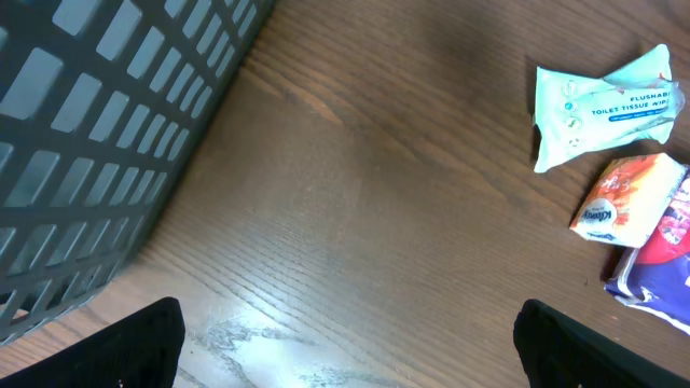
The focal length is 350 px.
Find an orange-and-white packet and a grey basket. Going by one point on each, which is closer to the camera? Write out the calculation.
Orange-and-white packet: pixel (629, 198), depth ≈ 26.6 cm
Grey basket: pixel (119, 66), depth ≈ 16.2 cm
Compare the depths: 16.2 < 26.6
Closer to the camera: grey basket
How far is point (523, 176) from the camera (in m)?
0.312
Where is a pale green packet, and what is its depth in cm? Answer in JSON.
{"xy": [611, 111], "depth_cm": 27.4}
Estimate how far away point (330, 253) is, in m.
0.306
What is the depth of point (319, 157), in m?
0.311
